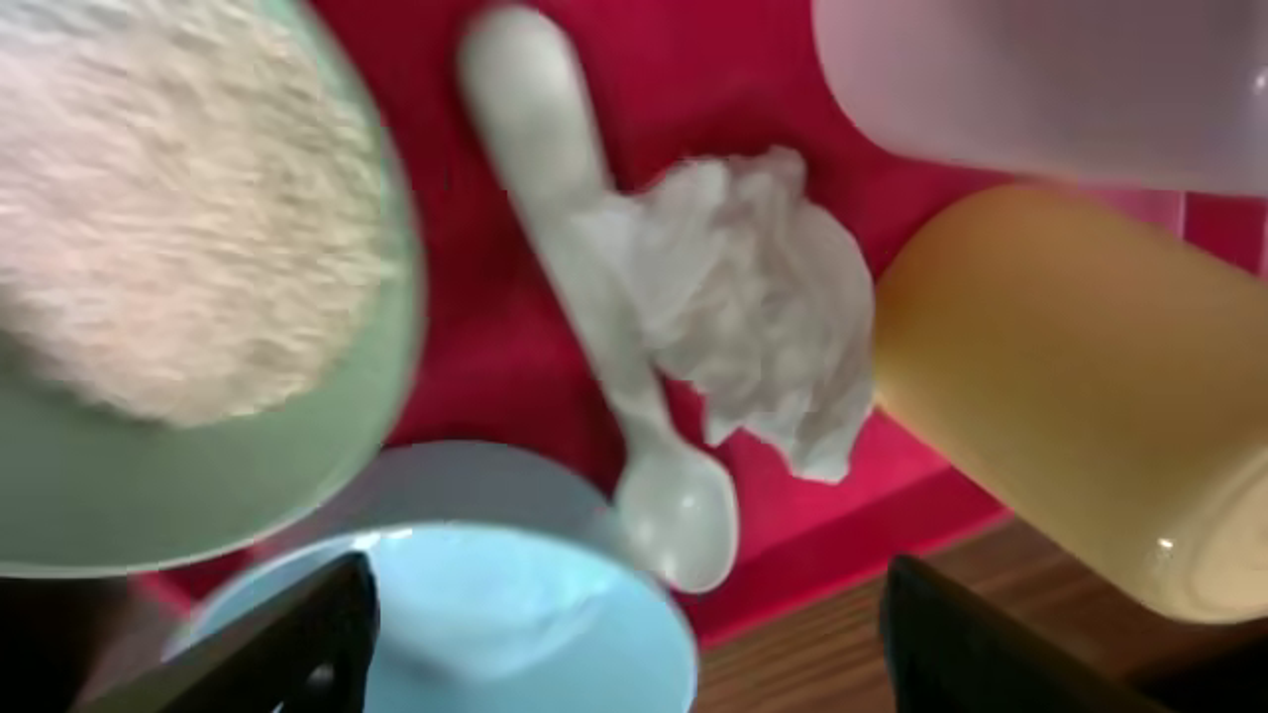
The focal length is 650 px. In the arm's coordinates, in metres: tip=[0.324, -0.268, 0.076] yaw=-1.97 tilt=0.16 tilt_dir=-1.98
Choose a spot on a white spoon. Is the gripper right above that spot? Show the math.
White spoon: at (597, 337)
Where the gripper would land: (586, 370)
Offset right in the image: about 0.003 m
Offset up in the image: about 0.009 m
Image right, in the arm's axes = (cos(yaw), sin(yaw)) = (cos(-1.97), sin(-1.97)) = (-0.389, -0.921)
Image up, in the arm's axes = (-sin(yaw), cos(yaw)) = (0.921, -0.389)
Move = offset right * image right + offset up * image up = 0.003 * (-0.389, -0.921) + 0.009 * (0.921, -0.389) = (0.007, -0.006) m
Target = tip + move = (0.324, -0.268) + (0.007, -0.006) = (0.331, -0.274) m
Length of the move = sqrt(0.007^2 + (-0.006)^2) = 0.009 m
Lined up (within 0.02 m)? 0.009 < 0.02, so yes
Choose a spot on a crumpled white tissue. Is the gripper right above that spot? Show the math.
Crumpled white tissue: at (763, 319)
Where the gripper would land: (586, 370)
Offset right in the image: about 0.033 m
Offset up in the image: about 0.023 m
Image right, in the arm's axes = (cos(yaw), sin(yaw)) = (cos(-1.97), sin(-1.97)) = (-0.389, -0.921)
Image up, in the arm's axes = (-sin(yaw), cos(yaw)) = (0.921, -0.389)
Move = offset right * image right + offset up * image up = 0.033 * (-0.389, -0.921) + 0.023 * (0.921, -0.389) = (0.008, -0.039) m
Target = tip + move = (0.324, -0.268) + (0.008, -0.039) = (0.332, -0.307) m
Length of the move = sqrt(0.008^2 + (-0.039)^2) = 0.040 m
Lined up (within 0.02 m)? 0.040 >= 0.02, so no
